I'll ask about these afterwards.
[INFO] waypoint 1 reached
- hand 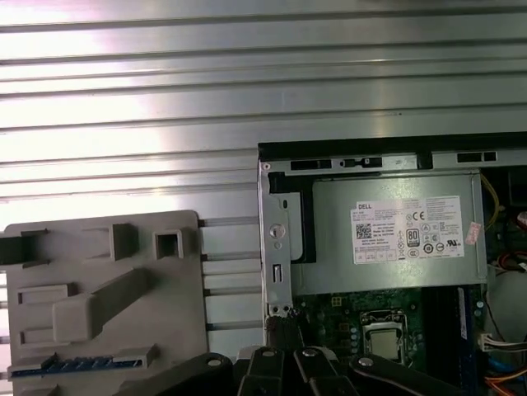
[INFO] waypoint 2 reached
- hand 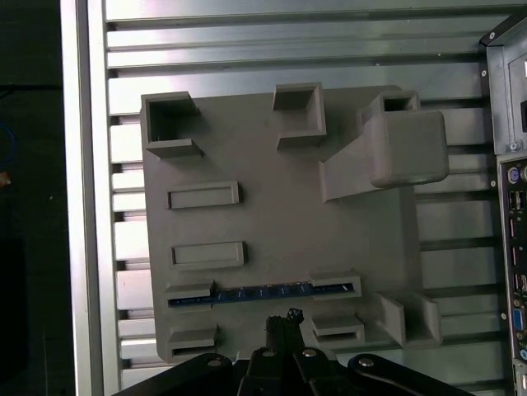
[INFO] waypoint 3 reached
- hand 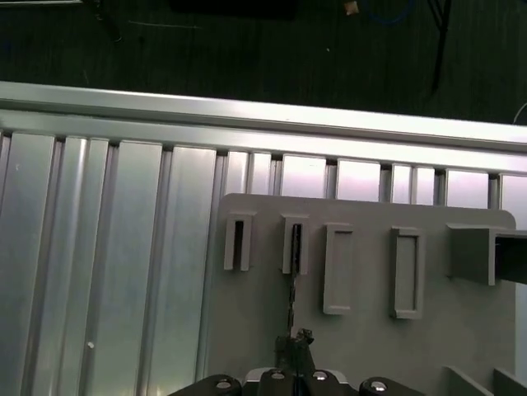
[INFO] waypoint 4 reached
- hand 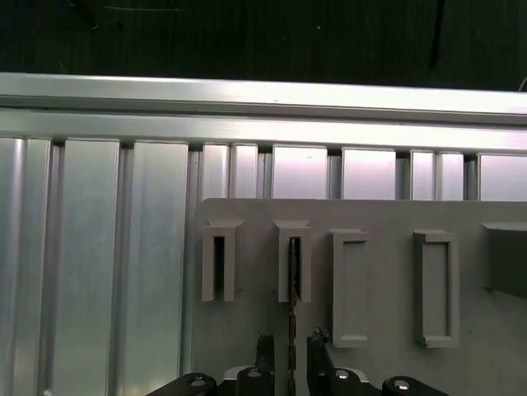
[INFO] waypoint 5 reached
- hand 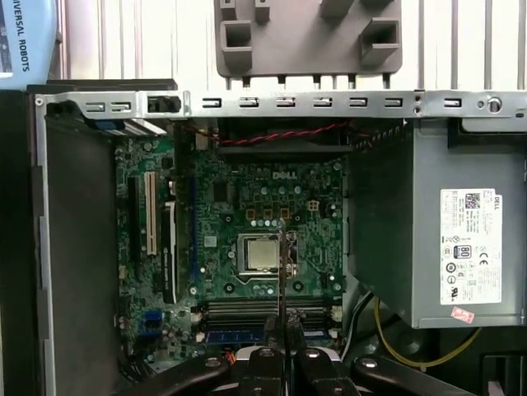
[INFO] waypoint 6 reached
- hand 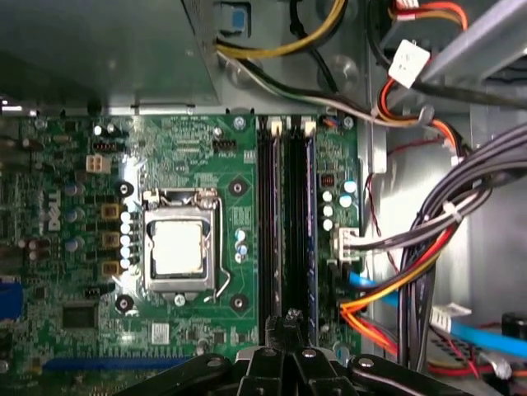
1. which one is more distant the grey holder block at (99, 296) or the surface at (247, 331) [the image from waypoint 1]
the surface at (247, 331)
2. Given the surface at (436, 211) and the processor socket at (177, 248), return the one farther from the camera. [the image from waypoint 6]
the processor socket at (177, 248)
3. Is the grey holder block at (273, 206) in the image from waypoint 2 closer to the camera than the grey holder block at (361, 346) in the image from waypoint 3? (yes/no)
no
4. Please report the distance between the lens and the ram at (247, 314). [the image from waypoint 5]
14.0 in
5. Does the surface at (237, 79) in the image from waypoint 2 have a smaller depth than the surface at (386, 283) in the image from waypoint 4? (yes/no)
no
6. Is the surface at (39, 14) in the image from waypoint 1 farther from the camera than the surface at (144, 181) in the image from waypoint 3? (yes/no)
yes
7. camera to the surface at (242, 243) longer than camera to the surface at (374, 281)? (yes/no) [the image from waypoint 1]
yes
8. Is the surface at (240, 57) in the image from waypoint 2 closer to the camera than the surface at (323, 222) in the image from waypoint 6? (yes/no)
no
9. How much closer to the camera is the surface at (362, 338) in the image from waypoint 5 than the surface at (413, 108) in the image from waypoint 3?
27.1 in
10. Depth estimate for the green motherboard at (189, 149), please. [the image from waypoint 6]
8.5 in
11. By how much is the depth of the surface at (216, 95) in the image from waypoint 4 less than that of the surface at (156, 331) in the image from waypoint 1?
7.1 in
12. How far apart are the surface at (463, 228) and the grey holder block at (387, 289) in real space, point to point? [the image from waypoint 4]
2.1 in
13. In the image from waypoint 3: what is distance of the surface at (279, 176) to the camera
9.3 in
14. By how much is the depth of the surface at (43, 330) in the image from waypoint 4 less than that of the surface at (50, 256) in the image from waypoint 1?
7.2 in
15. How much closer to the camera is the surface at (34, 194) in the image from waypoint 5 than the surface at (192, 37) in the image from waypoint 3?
34.5 in
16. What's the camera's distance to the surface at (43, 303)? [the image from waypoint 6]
8.3 in
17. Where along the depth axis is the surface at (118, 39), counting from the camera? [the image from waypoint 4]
39.5 in
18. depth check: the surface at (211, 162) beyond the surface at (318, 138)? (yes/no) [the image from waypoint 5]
yes
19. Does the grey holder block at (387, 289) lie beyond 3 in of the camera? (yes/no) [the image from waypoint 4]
yes
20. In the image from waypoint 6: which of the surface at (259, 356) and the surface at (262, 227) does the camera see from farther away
the surface at (262, 227)
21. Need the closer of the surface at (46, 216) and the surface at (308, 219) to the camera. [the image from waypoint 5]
the surface at (46, 216)
